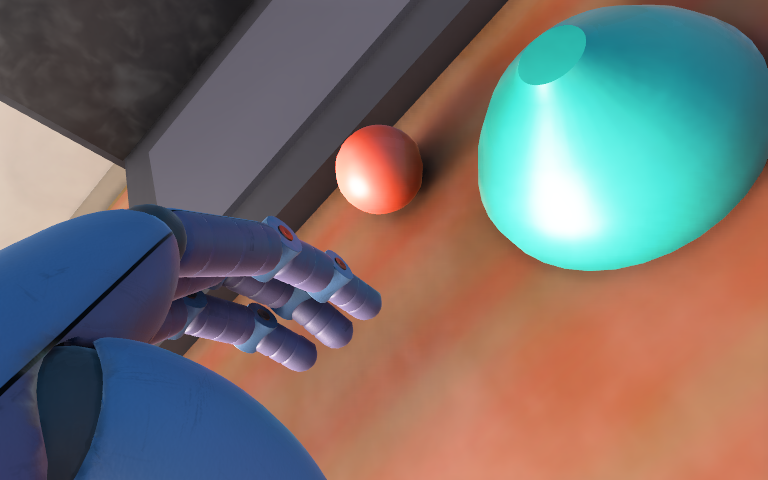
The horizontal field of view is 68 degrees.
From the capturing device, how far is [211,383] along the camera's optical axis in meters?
0.088

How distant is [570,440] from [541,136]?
101 millimetres

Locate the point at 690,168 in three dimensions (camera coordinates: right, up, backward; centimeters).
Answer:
(9.5, 2.2, -17.6)

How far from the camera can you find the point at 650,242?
187 mm

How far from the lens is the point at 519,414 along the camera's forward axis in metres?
0.201

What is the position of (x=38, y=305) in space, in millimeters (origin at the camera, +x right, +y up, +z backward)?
(-50, -9, -82)

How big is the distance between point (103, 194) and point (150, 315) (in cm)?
304.8

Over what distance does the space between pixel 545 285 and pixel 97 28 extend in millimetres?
446

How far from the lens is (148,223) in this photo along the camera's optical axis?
0.390 ft

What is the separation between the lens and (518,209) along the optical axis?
0.209 metres

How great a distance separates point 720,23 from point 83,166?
2.972 m

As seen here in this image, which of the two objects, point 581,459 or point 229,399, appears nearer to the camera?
point 229,399

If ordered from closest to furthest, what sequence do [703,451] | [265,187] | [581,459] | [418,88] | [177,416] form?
[177,416] < [703,451] < [581,459] < [418,88] < [265,187]

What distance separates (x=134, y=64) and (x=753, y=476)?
0.526m

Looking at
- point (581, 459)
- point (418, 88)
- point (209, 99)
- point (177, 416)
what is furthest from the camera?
point (209, 99)

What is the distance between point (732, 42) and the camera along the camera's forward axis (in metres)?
0.188

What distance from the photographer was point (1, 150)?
2.540m

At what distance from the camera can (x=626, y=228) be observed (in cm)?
18.7

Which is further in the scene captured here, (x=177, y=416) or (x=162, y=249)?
(x=162, y=249)

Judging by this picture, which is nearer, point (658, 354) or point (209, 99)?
point (658, 354)

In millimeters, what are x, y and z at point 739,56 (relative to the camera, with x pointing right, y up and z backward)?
(115, 59, -184)

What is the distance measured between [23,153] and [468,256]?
2900 mm

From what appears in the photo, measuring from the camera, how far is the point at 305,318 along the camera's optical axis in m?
0.219
